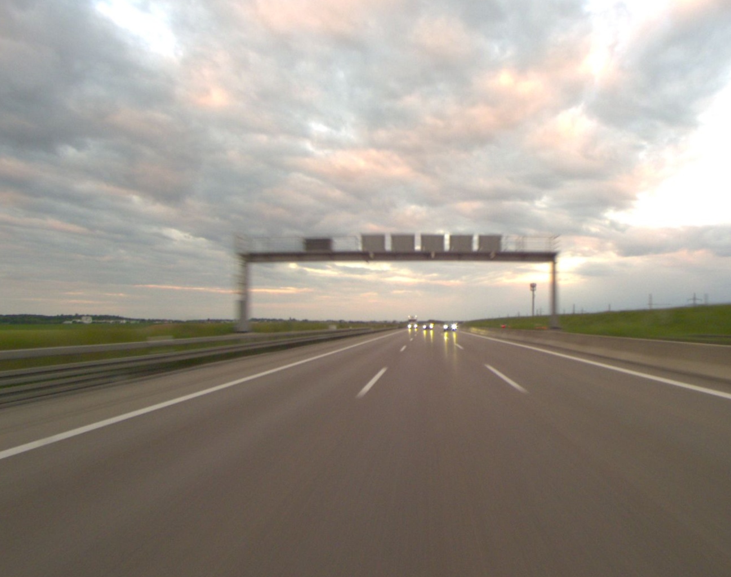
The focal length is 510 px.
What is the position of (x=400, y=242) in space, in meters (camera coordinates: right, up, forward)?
(2.43, 2.91, 33.06)

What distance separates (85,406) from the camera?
39.2 feet

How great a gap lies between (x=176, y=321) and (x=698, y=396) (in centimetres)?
2484

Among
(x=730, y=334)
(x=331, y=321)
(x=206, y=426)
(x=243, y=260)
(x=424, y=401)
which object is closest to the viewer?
(x=206, y=426)

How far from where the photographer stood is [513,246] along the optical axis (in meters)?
31.1

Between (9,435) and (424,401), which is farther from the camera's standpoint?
(424,401)

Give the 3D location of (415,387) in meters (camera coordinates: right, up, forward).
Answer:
(1.35, -2.51, 12.82)

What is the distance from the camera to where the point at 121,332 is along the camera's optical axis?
72.6ft

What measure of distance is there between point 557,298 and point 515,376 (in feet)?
60.1

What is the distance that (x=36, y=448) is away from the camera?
7850 mm

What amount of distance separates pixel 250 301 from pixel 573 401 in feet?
85.2

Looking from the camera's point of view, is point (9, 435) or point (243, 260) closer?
point (9, 435)

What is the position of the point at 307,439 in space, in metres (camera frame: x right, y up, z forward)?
(-0.81, -2.21, 7.49)

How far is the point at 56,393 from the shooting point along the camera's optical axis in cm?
1292

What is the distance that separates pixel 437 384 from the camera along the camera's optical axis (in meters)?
13.2

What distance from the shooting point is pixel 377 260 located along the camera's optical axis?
32.5 m

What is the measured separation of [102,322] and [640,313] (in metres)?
72.5

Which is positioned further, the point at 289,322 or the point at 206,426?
the point at 289,322

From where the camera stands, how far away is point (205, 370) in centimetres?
2033

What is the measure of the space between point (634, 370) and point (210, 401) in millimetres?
12015

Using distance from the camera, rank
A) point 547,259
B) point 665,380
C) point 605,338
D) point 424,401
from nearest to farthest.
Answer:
point 424,401 → point 665,380 → point 605,338 → point 547,259

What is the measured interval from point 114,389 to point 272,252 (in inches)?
742

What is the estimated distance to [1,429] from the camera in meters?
9.50
